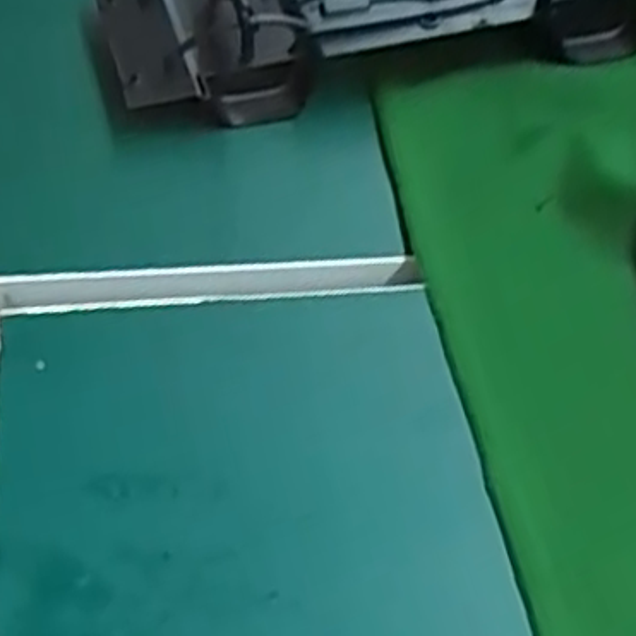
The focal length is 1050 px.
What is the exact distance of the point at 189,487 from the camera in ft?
0.868

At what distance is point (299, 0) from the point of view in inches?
14.49

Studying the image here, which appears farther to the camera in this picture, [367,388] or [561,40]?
[561,40]

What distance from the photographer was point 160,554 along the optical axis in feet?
0.831

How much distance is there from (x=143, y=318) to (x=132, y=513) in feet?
0.211

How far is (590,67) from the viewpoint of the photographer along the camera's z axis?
38.2cm

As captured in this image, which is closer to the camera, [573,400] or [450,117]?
[573,400]

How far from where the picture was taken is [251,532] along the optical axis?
0.850ft

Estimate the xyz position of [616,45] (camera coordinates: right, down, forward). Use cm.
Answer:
(10.8, -9.8, 38.6)

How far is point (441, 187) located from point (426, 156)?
0.047 ft

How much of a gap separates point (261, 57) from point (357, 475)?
0.159 m

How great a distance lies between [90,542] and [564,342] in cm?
14.6

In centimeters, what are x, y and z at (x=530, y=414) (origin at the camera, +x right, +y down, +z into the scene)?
(5.8, 2.6, 28.9)

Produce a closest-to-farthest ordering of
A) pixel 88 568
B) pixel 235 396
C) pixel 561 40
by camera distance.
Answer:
pixel 88 568, pixel 235 396, pixel 561 40

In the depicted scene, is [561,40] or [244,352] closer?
[244,352]

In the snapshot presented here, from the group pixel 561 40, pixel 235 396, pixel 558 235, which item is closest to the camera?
pixel 235 396

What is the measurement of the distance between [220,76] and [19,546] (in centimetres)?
17.9

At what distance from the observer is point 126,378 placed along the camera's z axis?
28.5 centimetres

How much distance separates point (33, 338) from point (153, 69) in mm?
115

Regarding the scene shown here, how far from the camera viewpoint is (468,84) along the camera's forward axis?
0.371m

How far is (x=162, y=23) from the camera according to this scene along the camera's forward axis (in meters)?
0.365

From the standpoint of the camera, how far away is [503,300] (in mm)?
315

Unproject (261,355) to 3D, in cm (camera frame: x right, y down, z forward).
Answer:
(-1.6, 1.1, 29.3)
